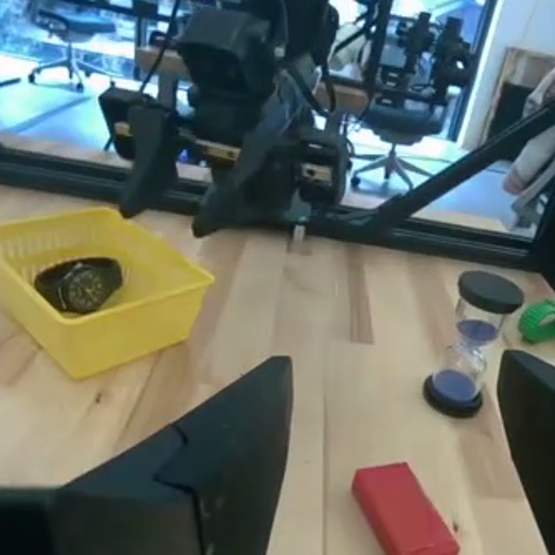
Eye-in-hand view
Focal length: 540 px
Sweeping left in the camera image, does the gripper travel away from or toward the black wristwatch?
toward
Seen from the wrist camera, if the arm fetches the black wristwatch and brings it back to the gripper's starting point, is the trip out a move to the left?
yes
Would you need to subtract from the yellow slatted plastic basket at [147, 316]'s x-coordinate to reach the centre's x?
no
